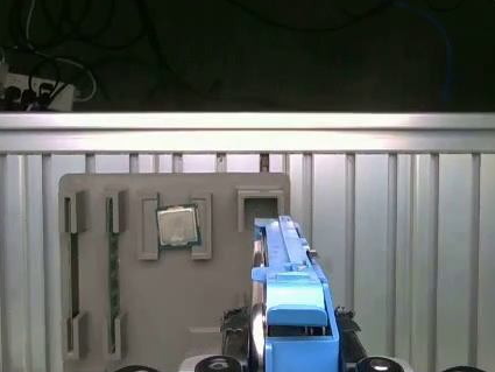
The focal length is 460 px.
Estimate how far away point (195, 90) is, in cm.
125.0
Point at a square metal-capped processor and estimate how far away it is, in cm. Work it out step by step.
Pixel: (178, 226)
Edge pixels: (176, 205), (180, 246)
Size in the image = sqrt((180 - 176)^2 + (246 - 205)^2) = 41 px
Actual size: about 3.6 cm
Distance = focal length * actual size / size in the image = 460 * 3.6 / 41 = 40.4 cm
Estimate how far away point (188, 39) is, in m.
1.244
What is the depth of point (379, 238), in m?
0.430
